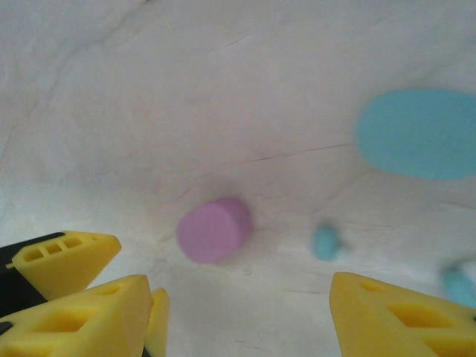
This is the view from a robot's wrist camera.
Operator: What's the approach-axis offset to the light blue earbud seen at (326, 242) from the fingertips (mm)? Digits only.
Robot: 76
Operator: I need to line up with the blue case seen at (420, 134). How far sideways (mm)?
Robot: 84 right
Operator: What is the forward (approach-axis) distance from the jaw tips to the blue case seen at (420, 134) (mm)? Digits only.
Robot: 61
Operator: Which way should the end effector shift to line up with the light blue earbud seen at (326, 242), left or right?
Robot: right
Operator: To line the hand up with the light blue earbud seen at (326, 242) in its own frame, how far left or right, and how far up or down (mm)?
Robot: 55 right, 42 down
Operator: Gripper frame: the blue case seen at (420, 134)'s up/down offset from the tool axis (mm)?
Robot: 32 up
